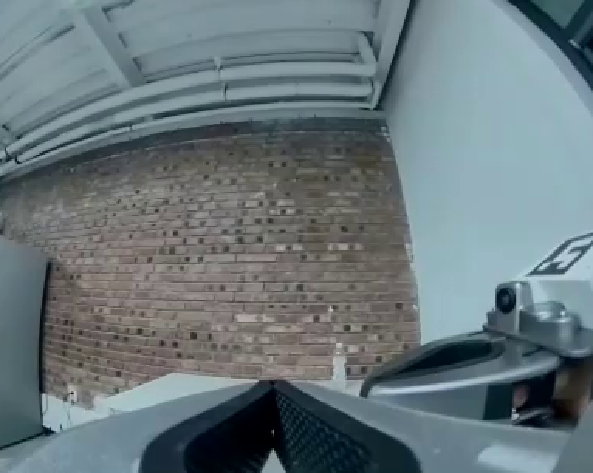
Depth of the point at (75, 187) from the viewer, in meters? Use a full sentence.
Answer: The point at (75, 187) appears at a camera distance of 1.580 m.
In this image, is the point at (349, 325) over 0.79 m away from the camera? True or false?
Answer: True
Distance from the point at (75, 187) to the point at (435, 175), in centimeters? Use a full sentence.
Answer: The Euclidean distance from the point at (435, 175) to the point at (75, 187) measures 274.9 cm.
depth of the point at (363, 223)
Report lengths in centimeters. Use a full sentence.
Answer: The point at (363, 223) lies at roughly 146.0 cm from the camera.
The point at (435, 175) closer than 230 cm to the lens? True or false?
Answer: True
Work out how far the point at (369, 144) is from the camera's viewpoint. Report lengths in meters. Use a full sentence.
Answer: The distance between the lens and the point at (369, 144) is 1.684 m.
